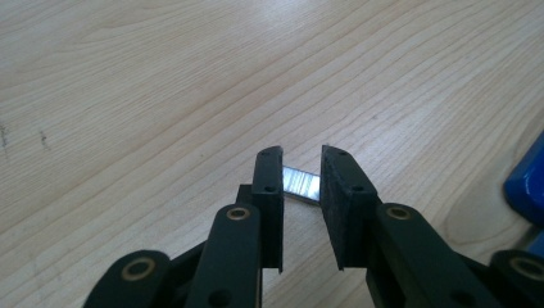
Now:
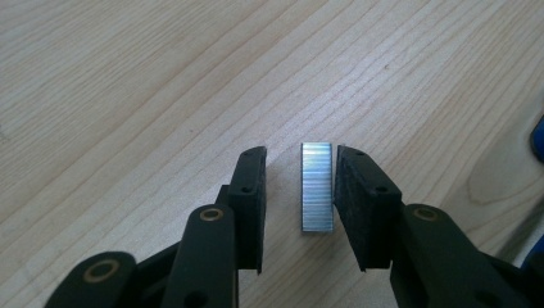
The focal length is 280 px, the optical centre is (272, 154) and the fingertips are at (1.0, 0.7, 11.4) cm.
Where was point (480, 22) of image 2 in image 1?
[456, 87]
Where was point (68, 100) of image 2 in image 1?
[104, 123]
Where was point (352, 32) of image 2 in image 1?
[347, 87]
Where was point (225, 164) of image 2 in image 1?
[228, 186]
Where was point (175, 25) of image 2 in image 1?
[202, 71]
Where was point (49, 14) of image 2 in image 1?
[105, 57]
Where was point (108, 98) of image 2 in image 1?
[137, 123]
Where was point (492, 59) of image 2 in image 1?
[467, 118]
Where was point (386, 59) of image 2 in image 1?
[375, 111]
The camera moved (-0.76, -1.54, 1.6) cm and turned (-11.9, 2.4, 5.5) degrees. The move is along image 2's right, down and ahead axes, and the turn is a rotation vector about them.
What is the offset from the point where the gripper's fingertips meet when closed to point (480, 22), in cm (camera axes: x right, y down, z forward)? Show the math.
Match in image 1: (456, 87)
Lens distortion: small
With the camera's turn undone = (456, 87) rotated by (11.9, -2.4, -5.5) degrees = (443, 6)
Parallax in x = 443 - 480 = -37 px
Pixels from centre = 443 - 272 = 171 px
Depth = (focal length × move right - pixels from centre × move ahead) / parallax = (280 × (-0.76) - 171 × 1.6) / (-37) = (-212.8 - 273.6) / (-37) = -486.4 / (-37) = 13.1 cm
Right of the camera = (x - centre x) × depth / focal length = (480 - 272) × 13.1 / 280 = 9.7 cm
Down from the camera = (y - centre y) × depth / focal length = (22 - 154) × 13.1 / 280 = -6.2 cm
From the fingertips = (right, down, depth) - fingertips = (9.7, -6.2, 13.1) - (1.0, 0.7, 11.4) = (8.7, -6.9, 1.7) cm
Between the fingers? no
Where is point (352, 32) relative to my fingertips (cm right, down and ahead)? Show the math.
Match in image 1: (347, 87)
Lens distortion: small
With the camera's turn undone = (347, 87) rotated by (11.9, -2.4, -5.5) degrees = (330, 15)
Parallax in x = 330 - 352 = -22 px
Pixels from centre = 330 - 272 = 58 px
Depth = (focal length × move right - pixels from centre × move ahead) / parallax = (280 × (-0.76) - 58 × 1.6) / (-22) = (-212.8 - 92.8) / (-22) = -305.6 / (-22) = 13.9 cm
Right of the camera = (x - centre x) × depth / focal length = (352 - 272) × 13.9 / 280 = 4.0 cm
Down from the camera = (y - centre y) × depth / focal length = (32 - 154) × 13.9 / 280 = -6.1 cm
From the fingertips = (right, down, depth) - fingertips = (4.0, -6.1, 13.9) - (1.0, 0.7, 11.4) = (3.0, -6.8, 2.5) cm
Between the fingers? no
